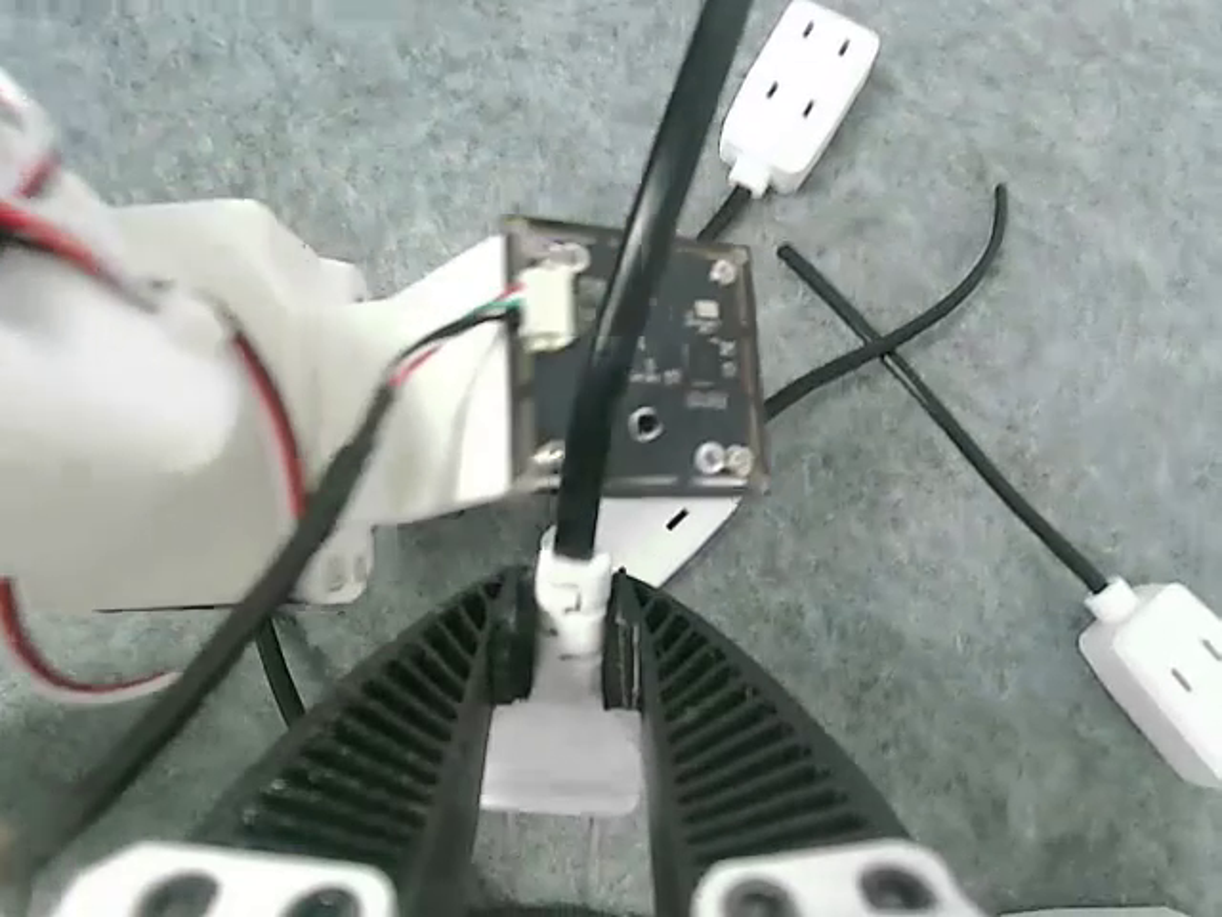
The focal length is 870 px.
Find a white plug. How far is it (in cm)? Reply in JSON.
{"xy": [808, 75], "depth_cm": 24.5}
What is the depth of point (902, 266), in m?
0.26
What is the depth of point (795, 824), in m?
0.09
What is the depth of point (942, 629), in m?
0.24
